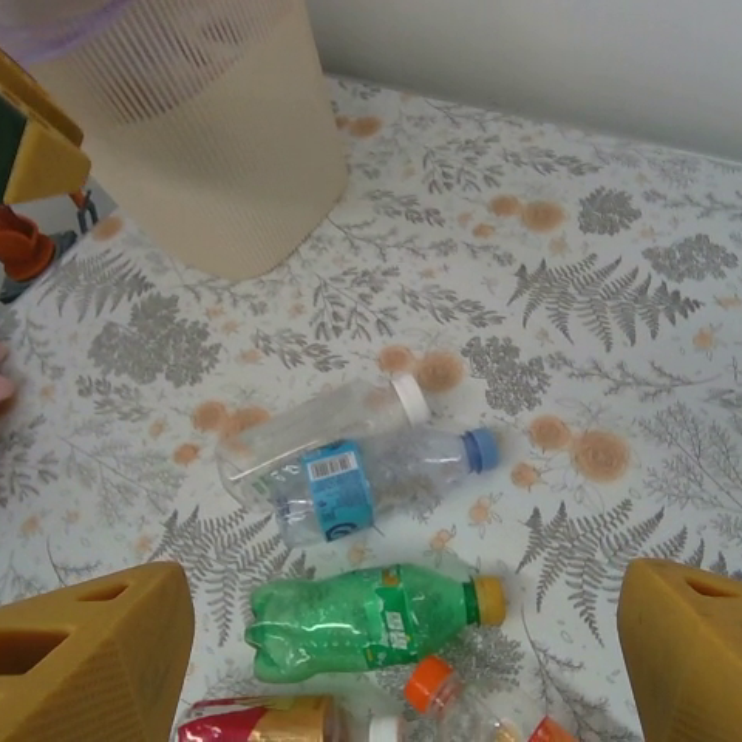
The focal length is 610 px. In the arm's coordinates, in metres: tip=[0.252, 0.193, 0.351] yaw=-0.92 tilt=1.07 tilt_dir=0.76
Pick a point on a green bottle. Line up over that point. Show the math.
Green bottle: pixel (381, 617)
Spot straight below the gripper: (522, 734)
Error right in the image ≈ -0.074 m
Error up in the image ≈ 0.059 m
Image right, in the arm's axes = (cos(yaw), sin(yaw)) = (cos(-0.92), sin(-0.92)) = (0.606, -0.796)
Image up, in the arm's axes = (-sin(yaw), cos(yaw)) = (0.796, 0.606)
Move = error right × image right + error up × image up = -0.074 × (0.606, -0.796) + 0.059 × (0.796, 0.606) = (0.002, 0.095) m
Target = tip + move = (0.252, 0.193) + (0.002, 0.095) = (0.254, 0.288) m
Length of the move = √(0.002² + 0.095²) = 0.095 m
Lined up already (within 0.02 m)? 0.095 ≥ 0.02, so no
